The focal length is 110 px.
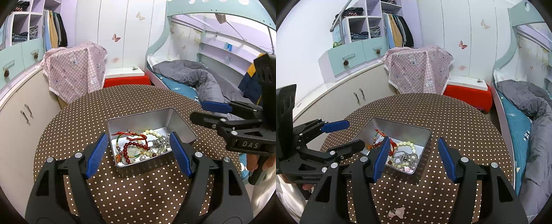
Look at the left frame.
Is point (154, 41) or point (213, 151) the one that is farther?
point (154, 41)

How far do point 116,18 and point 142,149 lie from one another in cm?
164.4

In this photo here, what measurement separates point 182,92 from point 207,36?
5.231 feet

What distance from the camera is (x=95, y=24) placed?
42.43 inches

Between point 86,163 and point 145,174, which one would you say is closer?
point 86,163

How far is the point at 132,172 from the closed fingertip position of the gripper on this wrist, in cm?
7.3

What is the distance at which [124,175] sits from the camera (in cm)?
14.8

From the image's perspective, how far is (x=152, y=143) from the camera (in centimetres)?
22.8

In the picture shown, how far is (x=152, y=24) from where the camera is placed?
1282 millimetres

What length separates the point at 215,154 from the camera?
0.639 feet

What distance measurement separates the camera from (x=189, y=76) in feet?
3.64

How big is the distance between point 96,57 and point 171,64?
1.02m

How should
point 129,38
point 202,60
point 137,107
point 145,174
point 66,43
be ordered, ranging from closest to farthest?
point 145,174, point 137,107, point 66,43, point 129,38, point 202,60

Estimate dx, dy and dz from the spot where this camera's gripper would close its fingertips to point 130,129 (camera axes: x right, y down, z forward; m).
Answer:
(-0.016, 0.014, 0.092)

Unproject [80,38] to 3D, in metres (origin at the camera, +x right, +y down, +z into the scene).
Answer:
(-0.826, -0.975, 1.119)

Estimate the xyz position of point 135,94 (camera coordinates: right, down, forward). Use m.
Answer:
(-0.010, -0.044, 0.386)

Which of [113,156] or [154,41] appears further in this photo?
[154,41]

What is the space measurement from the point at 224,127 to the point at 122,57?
5.458ft

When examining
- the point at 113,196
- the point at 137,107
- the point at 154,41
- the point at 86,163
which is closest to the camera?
the point at 86,163

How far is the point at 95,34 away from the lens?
1.17m

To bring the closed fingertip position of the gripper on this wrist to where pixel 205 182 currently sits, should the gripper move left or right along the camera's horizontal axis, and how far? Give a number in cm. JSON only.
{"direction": "right", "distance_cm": 4.2}

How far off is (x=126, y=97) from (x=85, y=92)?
2.349ft

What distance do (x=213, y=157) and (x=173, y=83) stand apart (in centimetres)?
107.1

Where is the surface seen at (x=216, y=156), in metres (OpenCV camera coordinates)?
(0.193, 0.124, 0.192)

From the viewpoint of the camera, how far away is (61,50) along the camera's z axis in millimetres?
739

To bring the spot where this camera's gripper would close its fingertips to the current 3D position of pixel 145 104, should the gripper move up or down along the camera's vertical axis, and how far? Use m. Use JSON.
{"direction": "up", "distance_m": 0.042}

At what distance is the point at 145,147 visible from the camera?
204 millimetres
